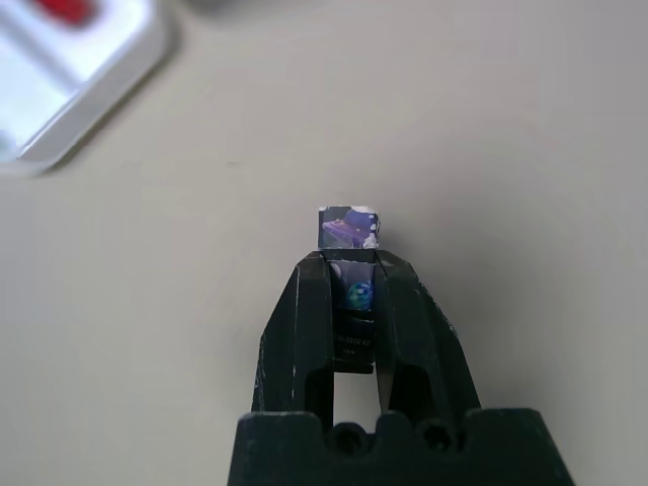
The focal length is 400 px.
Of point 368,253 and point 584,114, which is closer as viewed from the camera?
point 368,253

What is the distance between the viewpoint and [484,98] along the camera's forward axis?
0.163 metres

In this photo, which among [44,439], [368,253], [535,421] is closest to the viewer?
[535,421]

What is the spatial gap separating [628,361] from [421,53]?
0.148 metres

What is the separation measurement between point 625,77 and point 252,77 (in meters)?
0.154

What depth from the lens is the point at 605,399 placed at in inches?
6.03

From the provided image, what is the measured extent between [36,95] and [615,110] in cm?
23.3

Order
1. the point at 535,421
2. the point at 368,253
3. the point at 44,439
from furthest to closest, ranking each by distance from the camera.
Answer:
1. the point at 44,439
2. the point at 368,253
3. the point at 535,421

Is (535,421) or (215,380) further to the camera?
(215,380)

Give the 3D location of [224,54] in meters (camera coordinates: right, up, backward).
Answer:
(-0.038, 0.077, -0.162)

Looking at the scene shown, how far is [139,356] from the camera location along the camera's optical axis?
15.0cm

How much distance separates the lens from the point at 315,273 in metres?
0.104

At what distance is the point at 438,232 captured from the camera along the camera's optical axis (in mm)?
158

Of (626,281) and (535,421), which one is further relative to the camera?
(626,281)

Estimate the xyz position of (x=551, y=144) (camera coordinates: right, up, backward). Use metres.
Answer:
(0.096, 0.040, -0.162)

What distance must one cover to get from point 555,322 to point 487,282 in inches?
1.21

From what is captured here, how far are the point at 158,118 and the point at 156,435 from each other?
0.122 m

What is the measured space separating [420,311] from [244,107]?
0.366 ft

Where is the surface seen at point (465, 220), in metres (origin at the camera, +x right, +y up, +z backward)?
(0.059, 0.009, -0.158)

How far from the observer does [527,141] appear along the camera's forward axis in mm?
161

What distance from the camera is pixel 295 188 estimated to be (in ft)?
0.517

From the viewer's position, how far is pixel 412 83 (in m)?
0.162

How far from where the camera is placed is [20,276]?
0.151 metres
